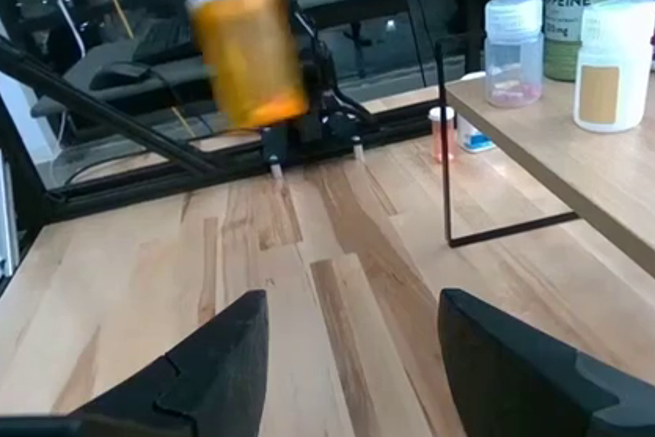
**Looking at this image, if the gripper moves 38 cm forward, will the fingertips stop short of the white bottle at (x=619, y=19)? (Y/N)**
N

**Which vertical direction, in this photo, should the gripper move to put distance between itself and the white bottle?**
down

**Looking at this photo, which direction (right or left) should the gripper shift to avoid the white bottle?**
left

